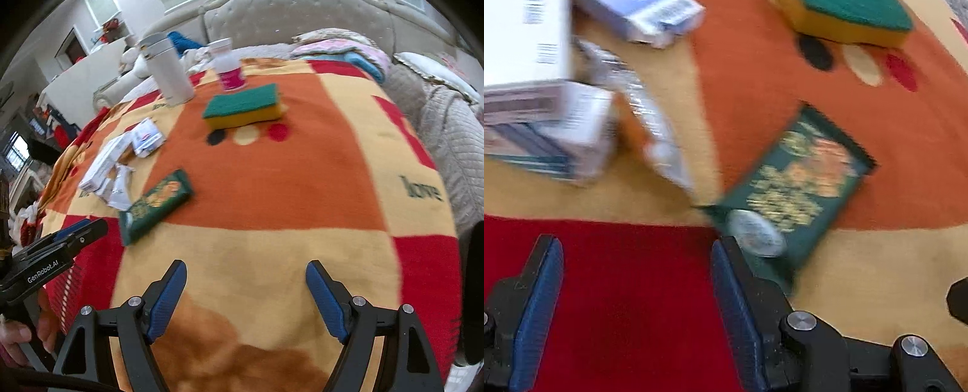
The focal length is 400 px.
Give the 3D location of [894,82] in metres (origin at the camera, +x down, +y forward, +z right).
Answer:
(-0.077, 0.259, 0.125)

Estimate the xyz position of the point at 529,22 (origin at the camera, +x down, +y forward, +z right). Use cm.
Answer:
(-6.7, 12.8, -7.4)

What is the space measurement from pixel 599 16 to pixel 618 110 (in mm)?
77

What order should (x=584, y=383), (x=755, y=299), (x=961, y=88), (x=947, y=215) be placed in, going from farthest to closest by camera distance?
(x=961, y=88)
(x=947, y=215)
(x=584, y=383)
(x=755, y=299)

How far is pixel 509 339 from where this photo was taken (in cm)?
6.9

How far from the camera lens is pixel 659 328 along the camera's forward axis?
0.456 ft

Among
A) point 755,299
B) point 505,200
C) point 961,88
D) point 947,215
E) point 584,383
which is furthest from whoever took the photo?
point 961,88

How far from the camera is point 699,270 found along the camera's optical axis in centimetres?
15.5

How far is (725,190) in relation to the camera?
17.6 cm

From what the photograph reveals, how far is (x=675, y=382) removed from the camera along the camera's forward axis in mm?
131

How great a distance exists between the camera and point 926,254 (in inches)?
7.75

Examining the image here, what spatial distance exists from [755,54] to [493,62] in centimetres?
15.4

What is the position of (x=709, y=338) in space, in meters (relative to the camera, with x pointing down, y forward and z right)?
(0.054, 0.143, -0.004)

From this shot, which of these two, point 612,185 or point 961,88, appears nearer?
point 612,185

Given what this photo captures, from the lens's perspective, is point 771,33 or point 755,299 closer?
point 755,299

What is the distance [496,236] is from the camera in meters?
0.13

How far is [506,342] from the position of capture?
69mm

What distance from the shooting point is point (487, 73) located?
10.9 cm

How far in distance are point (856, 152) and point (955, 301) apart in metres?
0.09

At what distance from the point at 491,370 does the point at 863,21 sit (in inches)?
10.77

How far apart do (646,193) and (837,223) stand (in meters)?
0.09

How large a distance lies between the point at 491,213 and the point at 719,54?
0.489ft
